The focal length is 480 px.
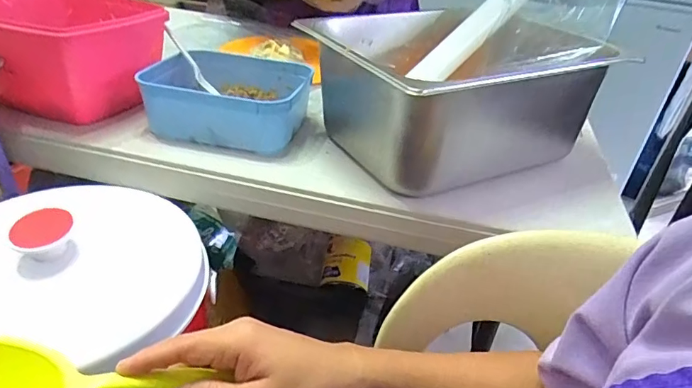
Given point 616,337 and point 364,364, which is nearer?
point 616,337

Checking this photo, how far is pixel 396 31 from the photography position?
64.5 cm

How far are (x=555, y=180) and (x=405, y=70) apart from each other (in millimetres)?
248

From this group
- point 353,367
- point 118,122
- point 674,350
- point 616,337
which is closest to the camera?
point 674,350

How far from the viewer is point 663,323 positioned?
22.9 centimetres

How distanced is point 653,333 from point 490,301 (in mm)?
199

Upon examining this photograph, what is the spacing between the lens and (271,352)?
28.4 cm

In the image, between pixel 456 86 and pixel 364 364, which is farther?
pixel 456 86

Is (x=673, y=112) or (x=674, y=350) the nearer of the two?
(x=674, y=350)

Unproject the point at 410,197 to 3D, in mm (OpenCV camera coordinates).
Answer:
(68, 3, 508)

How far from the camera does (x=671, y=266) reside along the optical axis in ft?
0.833

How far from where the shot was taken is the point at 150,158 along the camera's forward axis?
0.542m

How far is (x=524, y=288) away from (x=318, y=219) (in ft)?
0.709

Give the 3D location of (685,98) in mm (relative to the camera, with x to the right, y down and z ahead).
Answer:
(1181, -334, 1670)

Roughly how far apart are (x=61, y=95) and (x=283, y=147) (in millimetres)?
273

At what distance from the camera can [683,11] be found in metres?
1.407

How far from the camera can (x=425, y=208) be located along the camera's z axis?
1.651 ft

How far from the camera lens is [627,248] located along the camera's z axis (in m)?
0.412

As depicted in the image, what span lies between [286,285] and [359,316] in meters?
0.116

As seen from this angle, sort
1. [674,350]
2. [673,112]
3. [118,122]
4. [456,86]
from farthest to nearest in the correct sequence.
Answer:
[673,112] > [118,122] > [456,86] > [674,350]

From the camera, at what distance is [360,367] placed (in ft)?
1.017

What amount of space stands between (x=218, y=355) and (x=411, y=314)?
8.11 inches

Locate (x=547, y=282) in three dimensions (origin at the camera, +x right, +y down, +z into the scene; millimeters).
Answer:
(176, 77, 420)
